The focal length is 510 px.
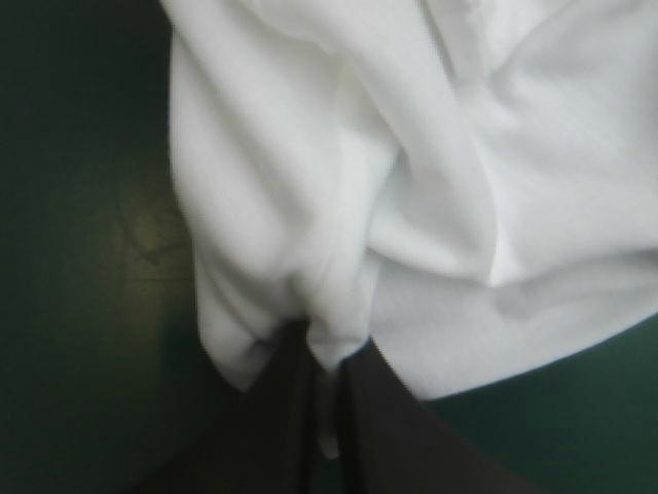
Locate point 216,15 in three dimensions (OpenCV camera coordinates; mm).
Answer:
(-20, -38, 95)

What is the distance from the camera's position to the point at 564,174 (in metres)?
0.100

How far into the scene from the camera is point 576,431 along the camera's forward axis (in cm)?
11.5

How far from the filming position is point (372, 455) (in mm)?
66

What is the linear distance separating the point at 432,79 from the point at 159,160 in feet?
0.198

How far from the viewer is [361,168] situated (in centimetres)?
9.5

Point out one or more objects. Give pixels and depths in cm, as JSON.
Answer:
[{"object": "crumpled white short-sleeved T-shirt", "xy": [433, 154], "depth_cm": 9.3}]

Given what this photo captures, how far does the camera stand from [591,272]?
10.6 cm

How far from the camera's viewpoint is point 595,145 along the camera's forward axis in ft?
0.325

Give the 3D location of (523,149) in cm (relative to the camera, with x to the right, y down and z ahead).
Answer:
(3.9, -1.4, 10.0)

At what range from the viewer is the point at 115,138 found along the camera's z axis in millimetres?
112

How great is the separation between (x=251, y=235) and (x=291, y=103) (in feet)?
0.084

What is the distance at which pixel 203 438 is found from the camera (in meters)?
0.071

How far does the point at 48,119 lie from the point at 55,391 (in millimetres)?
63

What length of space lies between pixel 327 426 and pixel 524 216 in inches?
2.31
